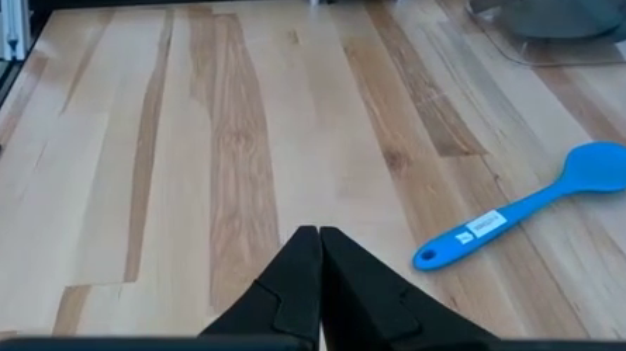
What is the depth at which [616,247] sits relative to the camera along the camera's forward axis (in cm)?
31.1

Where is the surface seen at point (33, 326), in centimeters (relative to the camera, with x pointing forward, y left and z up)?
(24.6, 15.8, -8.5)

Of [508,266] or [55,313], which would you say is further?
[508,266]

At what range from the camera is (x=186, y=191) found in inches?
12.71

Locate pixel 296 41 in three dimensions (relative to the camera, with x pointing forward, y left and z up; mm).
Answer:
(478, 19, 141)

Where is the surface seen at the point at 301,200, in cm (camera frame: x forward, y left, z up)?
(32.4, 0.9, -1.7)

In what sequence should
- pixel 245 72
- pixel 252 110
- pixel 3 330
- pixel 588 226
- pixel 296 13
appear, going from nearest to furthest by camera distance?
pixel 3 330
pixel 588 226
pixel 252 110
pixel 245 72
pixel 296 13

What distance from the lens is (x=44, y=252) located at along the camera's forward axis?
0.280 meters

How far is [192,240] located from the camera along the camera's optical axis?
29.4cm

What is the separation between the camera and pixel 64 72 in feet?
1.379

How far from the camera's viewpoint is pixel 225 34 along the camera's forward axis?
1.581 ft

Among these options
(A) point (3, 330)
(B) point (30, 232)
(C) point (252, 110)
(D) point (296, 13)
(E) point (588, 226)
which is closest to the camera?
(A) point (3, 330)

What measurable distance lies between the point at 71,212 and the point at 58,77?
17.9 cm

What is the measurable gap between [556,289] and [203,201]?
0.756ft

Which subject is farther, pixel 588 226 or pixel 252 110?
pixel 252 110

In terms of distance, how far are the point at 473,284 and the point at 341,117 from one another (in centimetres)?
17.4

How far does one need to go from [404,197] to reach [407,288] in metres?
0.264

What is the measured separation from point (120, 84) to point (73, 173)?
115mm

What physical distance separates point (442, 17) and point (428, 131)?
209 millimetres

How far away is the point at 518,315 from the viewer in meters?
0.273

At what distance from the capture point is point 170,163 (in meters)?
0.343

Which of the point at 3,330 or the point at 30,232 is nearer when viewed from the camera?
the point at 3,330

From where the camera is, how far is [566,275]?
29.3 centimetres
